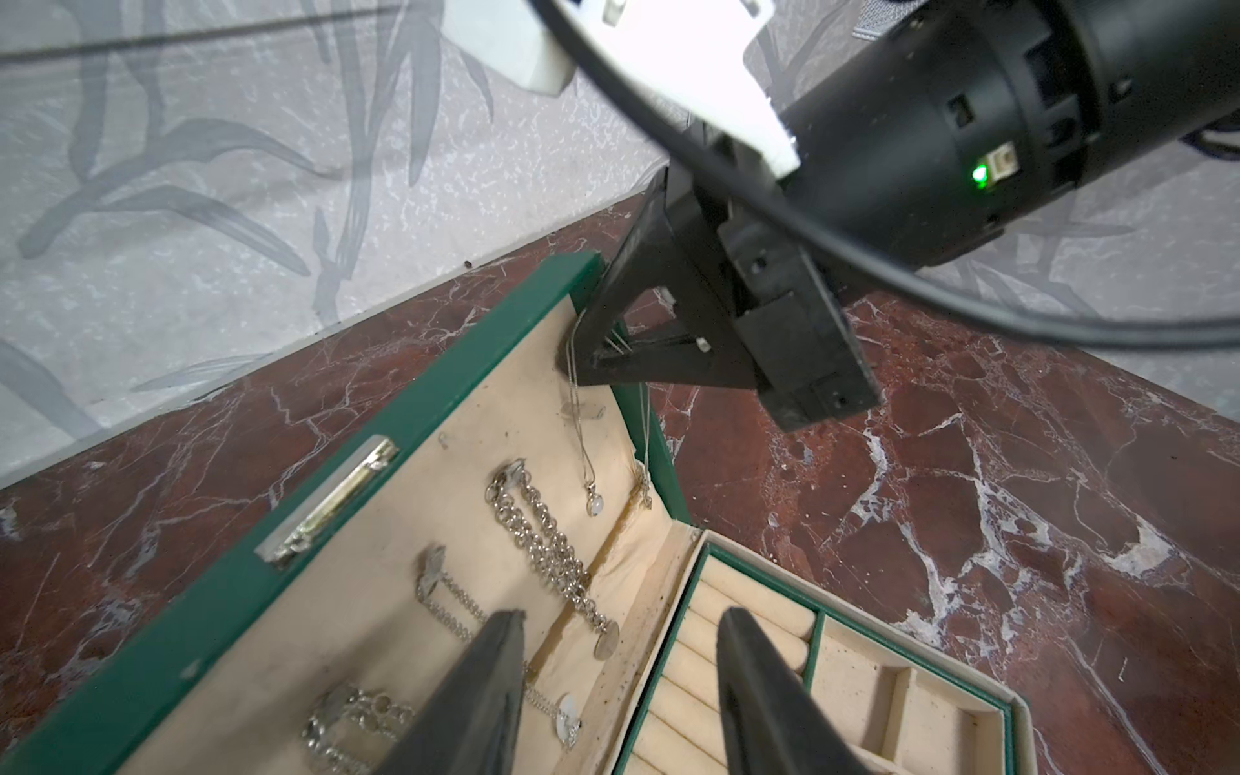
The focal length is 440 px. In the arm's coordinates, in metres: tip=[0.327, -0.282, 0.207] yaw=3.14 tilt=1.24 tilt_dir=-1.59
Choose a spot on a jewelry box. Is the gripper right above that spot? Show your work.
Jewelry box: pixel (307, 625)
Where the gripper would land: (607, 738)
Error right in the picture ≈ -0.078 m
Error up in the picture ≈ 0.006 m
Picture right, in the arm's axes = (cos(yaw), sin(yaw)) = (cos(3.14), sin(3.14)) = (-1.000, 0.002)
Picture up, in the arm's axes = (-sin(yaw), cos(yaw)) = (-0.002, -1.000)
Move = error right · picture right + error up · picture up = -0.078 · (-1.000, 0.002) + 0.006 · (-0.002, -1.000) = (0.078, -0.006) m
New position = tip + move = (0.327, -0.282) + (0.078, -0.006) = (0.405, -0.288) m
Length of the move = √(0.078² + (-0.006)²) = 0.078 m
Lined up (within 0.02 m)? 0.078 ≥ 0.02, so no
